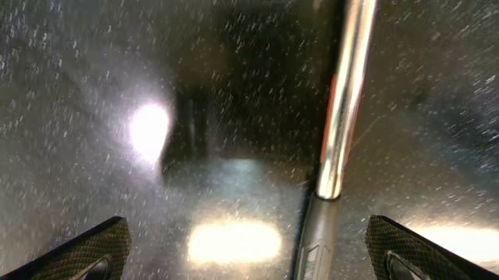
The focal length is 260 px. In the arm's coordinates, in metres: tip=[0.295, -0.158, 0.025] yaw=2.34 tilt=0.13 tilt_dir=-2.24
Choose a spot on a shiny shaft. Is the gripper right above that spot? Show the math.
Shiny shaft: pixel (344, 117)
Going straight down, the gripper lands at: (250, 192)
Offset right in the picture ≈ 0.035 m
Offset up in the picture ≈ 0.039 m
Picture right, in the arm's axes = (cos(yaw), sin(yaw)) = (cos(2.34), sin(2.34)) = (-0.696, 0.718)
Picture up, in the arm's axes = (-sin(yaw), cos(yaw)) = (-0.718, -0.696)
Move = offset right × picture right + offset up × picture up = 0.035 × (-0.696, 0.718) + 0.039 × (-0.718, -0.696) = (-0.052, -0.002) m
Target = tip + move = (0.295, -0.158) + (-0.052, -0.002) = (0.243, -0.160) m
Length of the move = √((-0.052)² + (-0.002)²) = 0.052 m
Lined up (within 0.02 m)? 0.052 ≥ 0.02, so no
